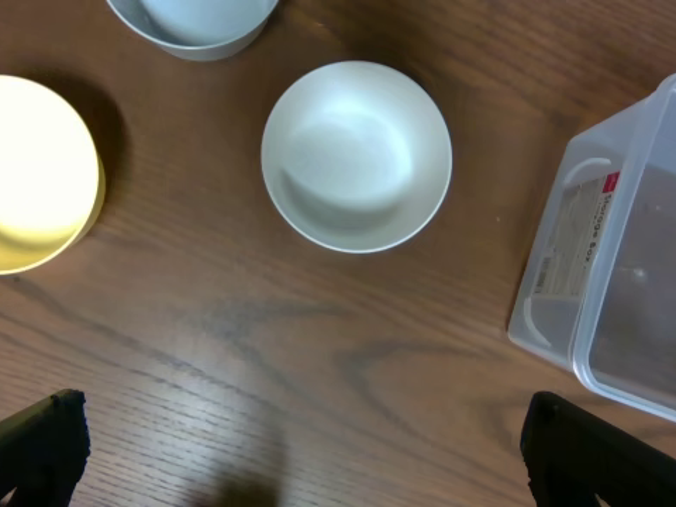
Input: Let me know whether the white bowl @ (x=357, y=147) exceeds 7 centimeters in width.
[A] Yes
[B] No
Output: A
